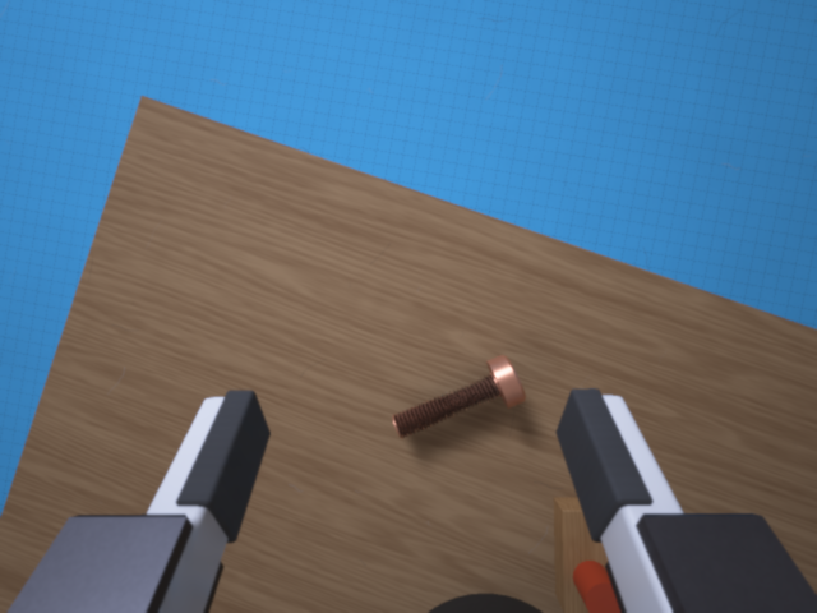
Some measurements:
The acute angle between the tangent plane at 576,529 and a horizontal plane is 0 degrees.
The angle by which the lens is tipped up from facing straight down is 3 degrees.
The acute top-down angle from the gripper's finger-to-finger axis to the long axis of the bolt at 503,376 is 23 degrees.
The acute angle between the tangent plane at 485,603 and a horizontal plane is 86 degrees.
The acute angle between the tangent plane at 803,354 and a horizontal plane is 0 degrees.
